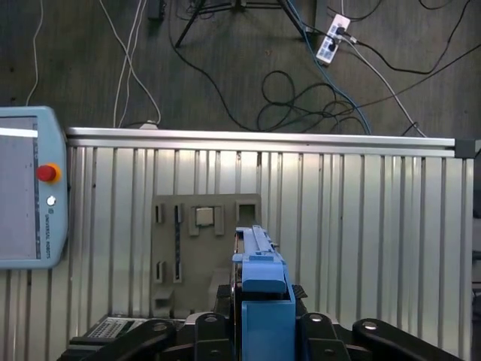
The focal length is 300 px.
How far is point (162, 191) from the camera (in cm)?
57.6
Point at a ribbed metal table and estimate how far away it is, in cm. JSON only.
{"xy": [376, 226], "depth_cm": 57.5}
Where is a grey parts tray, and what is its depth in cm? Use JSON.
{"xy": [204, 252], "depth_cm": 56.4}
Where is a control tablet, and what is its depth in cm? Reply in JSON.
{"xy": [19, 189], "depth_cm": 54.2}
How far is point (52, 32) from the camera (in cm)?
143.7
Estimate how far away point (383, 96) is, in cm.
143.2
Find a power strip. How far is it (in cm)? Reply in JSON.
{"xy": [328, 40], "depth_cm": 140.7}
